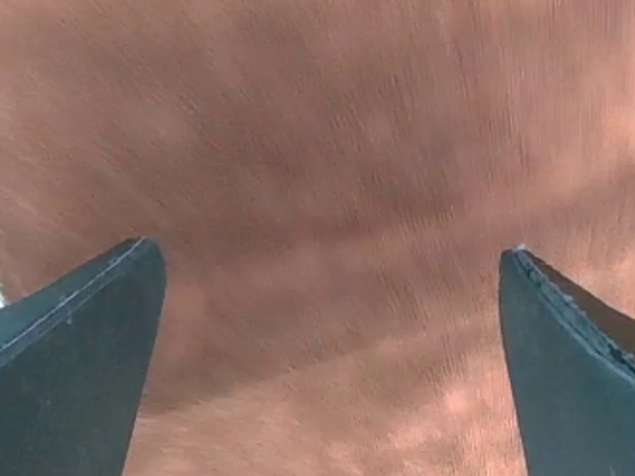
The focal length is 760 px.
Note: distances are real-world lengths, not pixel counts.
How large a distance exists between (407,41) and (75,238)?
8.5 centimetres

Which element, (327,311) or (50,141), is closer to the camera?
(50,141)

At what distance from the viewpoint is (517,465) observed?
0.755ft

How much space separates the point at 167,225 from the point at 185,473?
0.074 meters

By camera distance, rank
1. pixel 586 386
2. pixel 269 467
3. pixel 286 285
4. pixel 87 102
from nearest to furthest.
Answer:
pixel 586 386, pixel 87 102, pixel 286 285, pixel 269 467

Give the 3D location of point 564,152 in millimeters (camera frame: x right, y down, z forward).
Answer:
(61, -21, 181)

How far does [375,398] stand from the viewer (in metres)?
0.207

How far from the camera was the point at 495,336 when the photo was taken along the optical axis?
203 millimetres

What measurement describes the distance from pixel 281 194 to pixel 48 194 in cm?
5.0

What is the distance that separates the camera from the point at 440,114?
17.1 cm

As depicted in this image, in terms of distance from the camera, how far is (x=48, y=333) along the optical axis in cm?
10.1

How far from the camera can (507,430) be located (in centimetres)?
22.2

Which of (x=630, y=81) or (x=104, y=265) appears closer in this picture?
(x=104, y=265)

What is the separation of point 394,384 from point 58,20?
12.4cm

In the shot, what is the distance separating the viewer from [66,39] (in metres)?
0.149

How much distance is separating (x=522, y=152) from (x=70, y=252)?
0.352 feet

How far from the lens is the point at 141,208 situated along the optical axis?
0.169 metres

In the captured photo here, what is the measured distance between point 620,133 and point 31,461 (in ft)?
0.489

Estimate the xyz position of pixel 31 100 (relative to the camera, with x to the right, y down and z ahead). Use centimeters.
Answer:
(-5.8, -2.8, 15.4)

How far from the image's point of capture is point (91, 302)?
0.115 m

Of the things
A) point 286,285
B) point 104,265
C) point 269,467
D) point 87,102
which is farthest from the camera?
point 269,467

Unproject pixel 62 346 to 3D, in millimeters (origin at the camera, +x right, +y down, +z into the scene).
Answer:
(-34, 14, 105)

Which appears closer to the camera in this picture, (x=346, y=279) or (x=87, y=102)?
(x=87, y=102)
